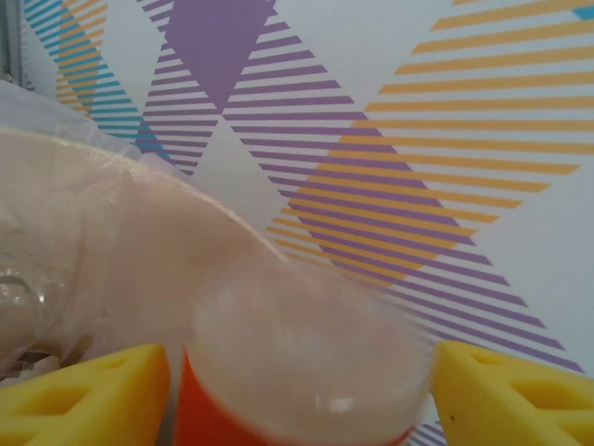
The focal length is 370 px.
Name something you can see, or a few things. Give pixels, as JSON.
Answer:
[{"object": "bin", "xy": [111, 232]}, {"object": "orange-labelled bottle", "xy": [306, 362]}]

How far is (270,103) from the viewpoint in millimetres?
246

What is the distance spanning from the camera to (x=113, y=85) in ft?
1.237

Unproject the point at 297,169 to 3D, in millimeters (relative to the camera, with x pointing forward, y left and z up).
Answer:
(249, -3, 37)

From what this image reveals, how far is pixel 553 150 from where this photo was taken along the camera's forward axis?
0.503ft

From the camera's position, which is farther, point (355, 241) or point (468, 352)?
point (355, 241)

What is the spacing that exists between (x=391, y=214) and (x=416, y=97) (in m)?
0.065

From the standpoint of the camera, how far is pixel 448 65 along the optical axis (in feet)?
0.556

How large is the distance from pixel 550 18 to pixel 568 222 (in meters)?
0.084

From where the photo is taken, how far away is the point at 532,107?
15.4 cm

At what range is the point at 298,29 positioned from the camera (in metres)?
0.215

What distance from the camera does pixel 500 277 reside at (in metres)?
0.183

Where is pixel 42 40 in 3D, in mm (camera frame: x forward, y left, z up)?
(454, 315, 231)

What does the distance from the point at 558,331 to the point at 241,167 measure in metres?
0.223

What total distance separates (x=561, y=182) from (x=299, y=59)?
6.04 inches

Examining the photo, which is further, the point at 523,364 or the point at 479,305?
the point at 479,305

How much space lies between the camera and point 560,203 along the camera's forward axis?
15.8 cm

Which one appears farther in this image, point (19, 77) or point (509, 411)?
point (19, 77)
